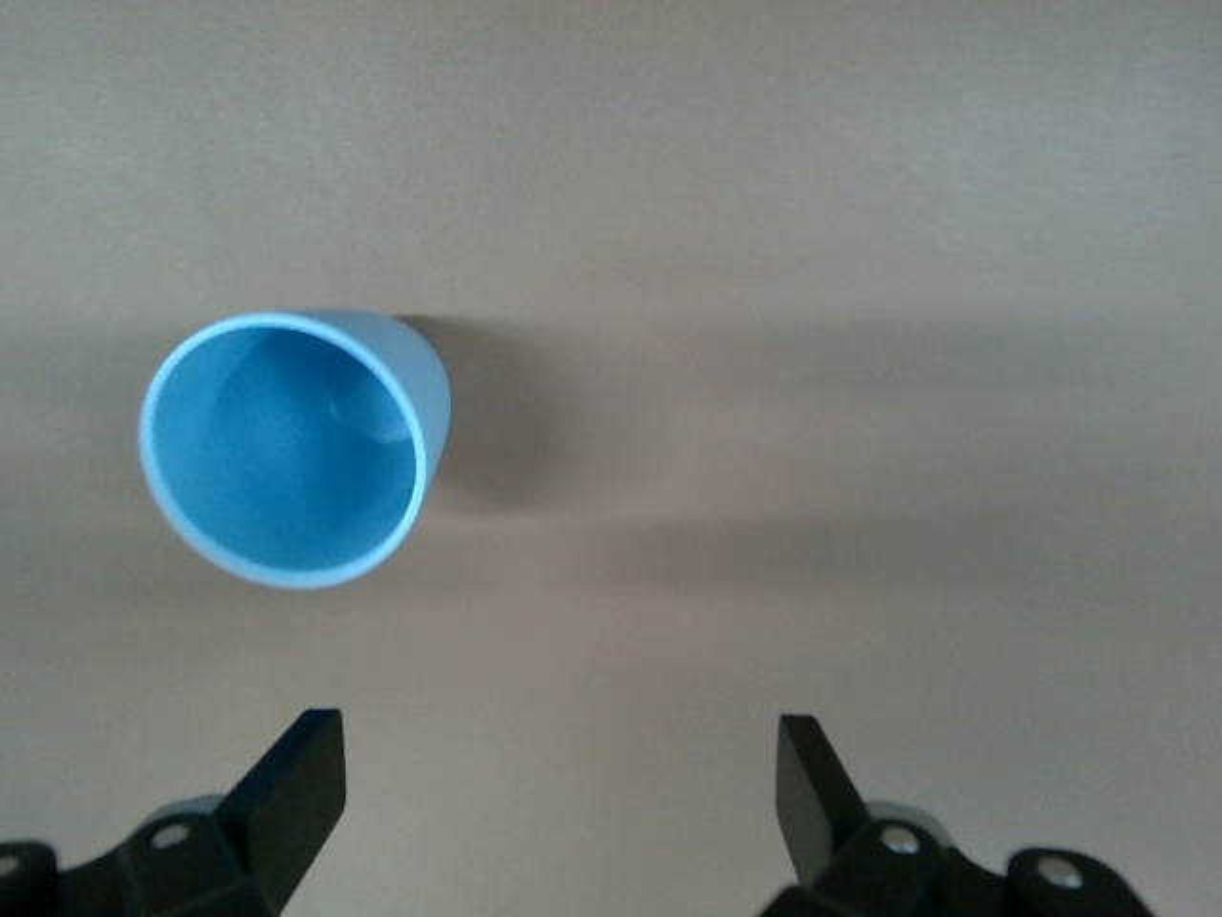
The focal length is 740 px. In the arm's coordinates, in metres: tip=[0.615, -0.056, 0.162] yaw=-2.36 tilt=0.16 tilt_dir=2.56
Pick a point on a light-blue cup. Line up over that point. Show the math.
Light-blue cup: at (294, 428)
Spot straight below the gripper: (574, 498)
Error right in the picture ~ -0.103 m
Error up in the picture ~ 0.041 m
Picture right, in the arm's axes = (cos(yaw), sin(yaw)) = (cos(-2.36), sin(-2.36)) = (-0.710, -0.704)
Picture up, in the arm's axes = (-sin(yaw), cos(yaw)) = (0.704, -0.710)
Move = error right * picture right + error up * picture up = -0.103 * (-0.710, -0.704) + 0.041 * (0.704, -0.710) = (0.102, 0.043) m
Target = tip + move = (0.615, -0.056) + (0.102, 0.043) = (0.717, -0.013) m
Distance to move = sqrt(0.102**2 + 0.043**2) = 0.111 m
Lined up before the move (within 0.02 m)? 0.111 >= 0.02, so no
